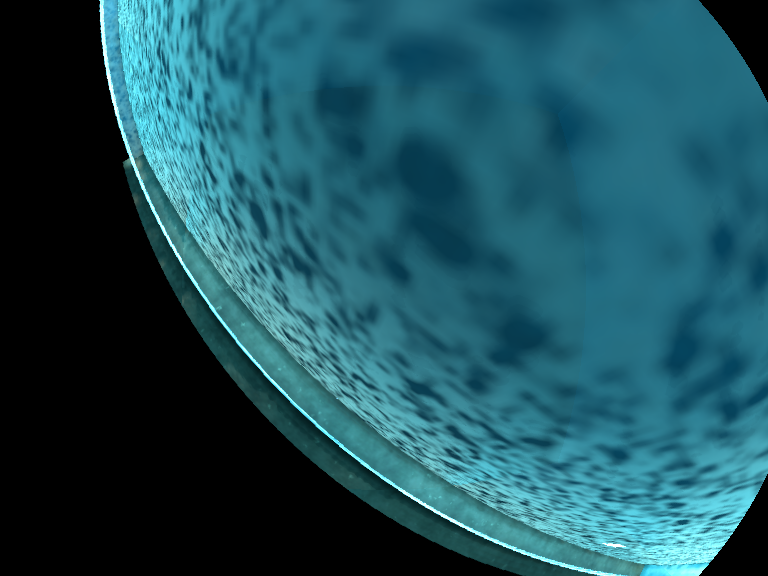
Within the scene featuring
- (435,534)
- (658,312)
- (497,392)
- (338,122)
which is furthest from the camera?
(435,534)

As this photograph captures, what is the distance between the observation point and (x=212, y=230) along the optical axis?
50.4 centimetres

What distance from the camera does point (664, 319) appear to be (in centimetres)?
6.3

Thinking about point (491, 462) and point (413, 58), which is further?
point (491, 462)

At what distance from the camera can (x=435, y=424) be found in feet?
1.035

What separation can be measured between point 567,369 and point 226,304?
96.2 cm

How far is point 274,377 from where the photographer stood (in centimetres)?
71.9

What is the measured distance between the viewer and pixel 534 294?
0.357 ft

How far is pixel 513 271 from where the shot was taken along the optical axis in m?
0.110

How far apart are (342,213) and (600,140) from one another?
5.88 inches

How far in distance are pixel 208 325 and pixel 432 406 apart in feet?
2.685

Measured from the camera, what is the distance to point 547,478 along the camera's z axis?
218mm

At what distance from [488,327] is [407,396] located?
0.667ft

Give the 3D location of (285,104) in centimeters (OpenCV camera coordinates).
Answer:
(-6.4, -12.0, 12.9)

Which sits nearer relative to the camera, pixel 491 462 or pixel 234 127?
pixel 234 127

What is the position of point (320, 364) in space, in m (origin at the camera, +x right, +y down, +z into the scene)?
(-0.139, 0.167, 0.533)

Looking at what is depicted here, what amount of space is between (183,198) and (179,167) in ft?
0.708

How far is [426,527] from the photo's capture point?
0.541 m

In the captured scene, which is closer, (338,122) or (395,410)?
(338,122)

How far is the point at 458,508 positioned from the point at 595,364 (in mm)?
835

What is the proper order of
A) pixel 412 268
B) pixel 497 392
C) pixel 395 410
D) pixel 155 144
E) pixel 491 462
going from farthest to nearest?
pixel 155 144 > pixel 395 410 > pixel 491 462 > pixel 497 392 > pixel 412 268

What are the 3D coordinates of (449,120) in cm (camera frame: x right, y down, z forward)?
(2.6, -6.6, 8.5)

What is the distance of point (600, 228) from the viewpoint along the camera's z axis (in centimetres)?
7.0
